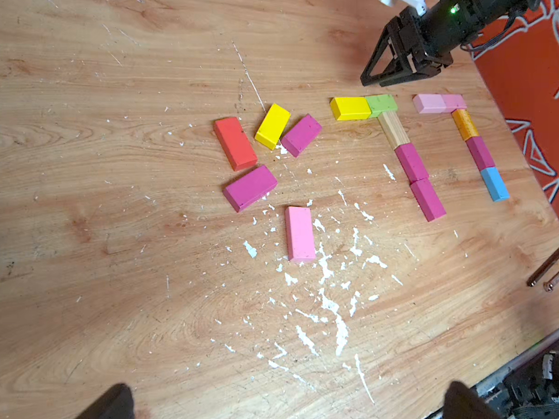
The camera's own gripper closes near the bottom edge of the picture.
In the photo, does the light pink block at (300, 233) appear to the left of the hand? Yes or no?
No.

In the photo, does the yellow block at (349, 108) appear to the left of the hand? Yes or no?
No.

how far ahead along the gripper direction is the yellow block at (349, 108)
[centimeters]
42.4 centimeters.

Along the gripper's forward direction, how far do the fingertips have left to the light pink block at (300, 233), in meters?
0.257 meters.

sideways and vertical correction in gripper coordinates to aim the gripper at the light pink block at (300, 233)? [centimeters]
Right: 1.6 centimeters, down: 8.6 centimeters.

